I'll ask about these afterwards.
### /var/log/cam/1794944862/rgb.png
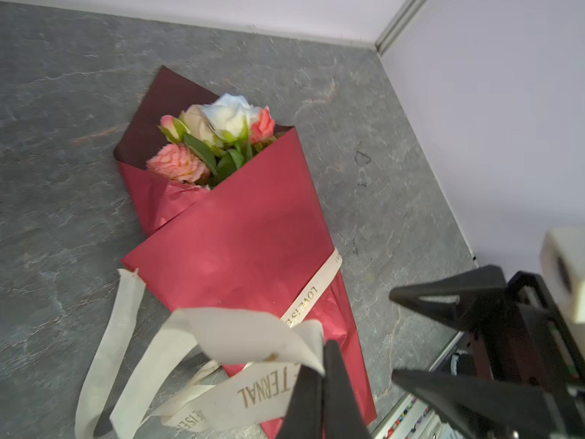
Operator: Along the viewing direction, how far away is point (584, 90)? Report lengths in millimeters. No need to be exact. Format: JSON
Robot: {"result_mm": 412}
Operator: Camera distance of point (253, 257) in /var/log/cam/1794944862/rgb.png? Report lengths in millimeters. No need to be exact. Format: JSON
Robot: {"result_mm": 346}
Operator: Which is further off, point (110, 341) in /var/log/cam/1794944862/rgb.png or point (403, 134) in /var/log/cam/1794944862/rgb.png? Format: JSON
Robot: {"result": "point (403, 134) in /var/log/cam/1794944862/rgb.png"}
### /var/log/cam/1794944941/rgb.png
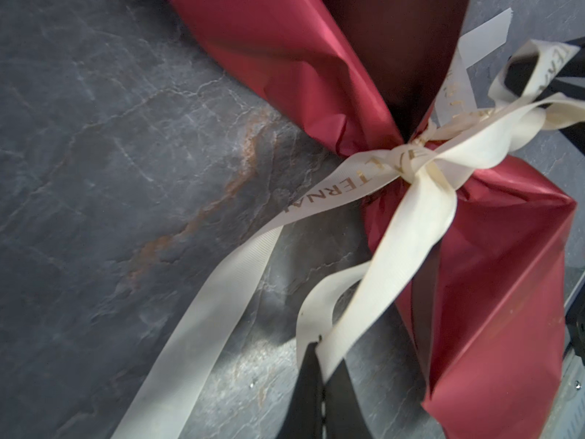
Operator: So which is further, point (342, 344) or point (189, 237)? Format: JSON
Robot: {"result": "point (189, 237)"}
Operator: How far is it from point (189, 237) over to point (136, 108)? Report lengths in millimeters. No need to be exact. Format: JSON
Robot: {"result_mm": 59}
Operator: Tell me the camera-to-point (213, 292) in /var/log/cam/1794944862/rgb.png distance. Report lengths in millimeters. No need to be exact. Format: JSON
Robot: {"result_mm": 315}
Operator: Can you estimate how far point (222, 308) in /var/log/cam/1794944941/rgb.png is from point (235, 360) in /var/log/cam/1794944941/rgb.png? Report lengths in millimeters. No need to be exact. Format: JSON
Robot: {"result_mm": 27}
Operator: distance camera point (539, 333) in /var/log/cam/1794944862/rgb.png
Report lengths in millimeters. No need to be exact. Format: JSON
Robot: {"result_mm": 136}
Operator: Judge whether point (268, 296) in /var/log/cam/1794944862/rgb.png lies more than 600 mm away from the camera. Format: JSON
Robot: {"result": false}
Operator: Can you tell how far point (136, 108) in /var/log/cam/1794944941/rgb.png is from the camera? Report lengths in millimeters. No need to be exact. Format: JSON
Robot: {"result_mm": 119}
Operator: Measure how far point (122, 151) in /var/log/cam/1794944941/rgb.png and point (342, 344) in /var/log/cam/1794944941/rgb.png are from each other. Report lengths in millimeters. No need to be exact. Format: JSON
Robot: {"result_mm": 118}
